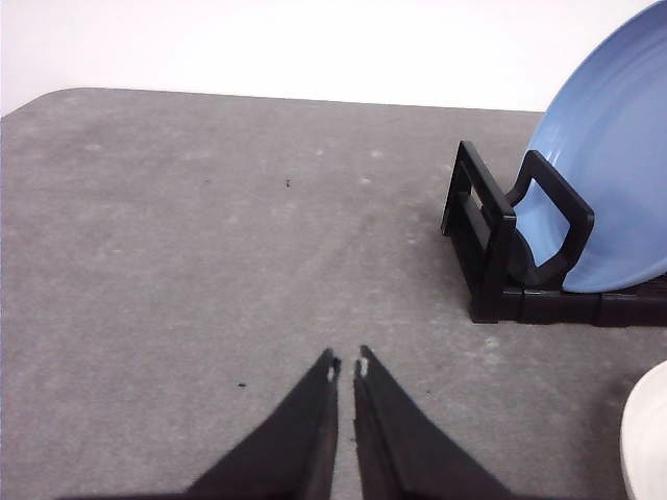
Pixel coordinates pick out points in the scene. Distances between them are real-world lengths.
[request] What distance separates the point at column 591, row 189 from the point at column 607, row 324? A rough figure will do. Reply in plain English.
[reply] About 10 cm apart.
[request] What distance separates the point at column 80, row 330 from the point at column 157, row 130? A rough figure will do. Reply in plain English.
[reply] About 35 cm apart.
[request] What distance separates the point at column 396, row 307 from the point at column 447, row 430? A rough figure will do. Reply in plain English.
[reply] About 10 cm apart.
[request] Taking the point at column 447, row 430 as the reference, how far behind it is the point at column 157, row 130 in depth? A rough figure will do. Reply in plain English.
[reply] 33 cm, approximately.
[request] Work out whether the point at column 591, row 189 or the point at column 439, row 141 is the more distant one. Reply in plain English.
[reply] I'd go with the point at column 439, row 141.
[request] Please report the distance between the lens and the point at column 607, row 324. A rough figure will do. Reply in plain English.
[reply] Maybe 31 cm.
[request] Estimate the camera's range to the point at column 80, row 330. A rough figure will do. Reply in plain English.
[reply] Maybe 28 cm.
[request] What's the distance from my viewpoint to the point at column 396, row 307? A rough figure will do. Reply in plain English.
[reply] Its depth is about 32 cm.
